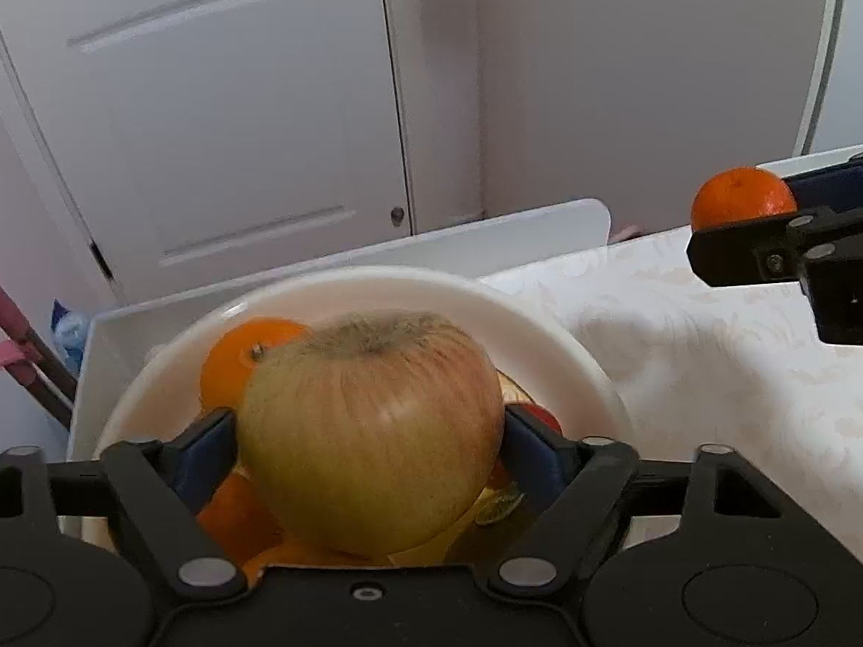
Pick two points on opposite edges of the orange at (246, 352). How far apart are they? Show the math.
Actual size ≈ 4.5 cm
Opposite edges: (201, 403), (278, 318)
Size in pixels = √((278 - 201)² + (403 - 318)²) = 115 px
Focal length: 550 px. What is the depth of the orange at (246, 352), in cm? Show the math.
Depth = focal length · actual size / size in pixels = 550 · 4.5 / 115 = 21.5 cm
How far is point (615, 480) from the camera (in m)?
0.08
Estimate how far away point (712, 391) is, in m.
0.21
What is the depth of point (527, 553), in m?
0.07
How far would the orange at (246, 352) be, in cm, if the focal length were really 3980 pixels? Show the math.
Depth = focal length · actual size / size in pixels = 3980 · 4.5 / 115 = 155.7 cm
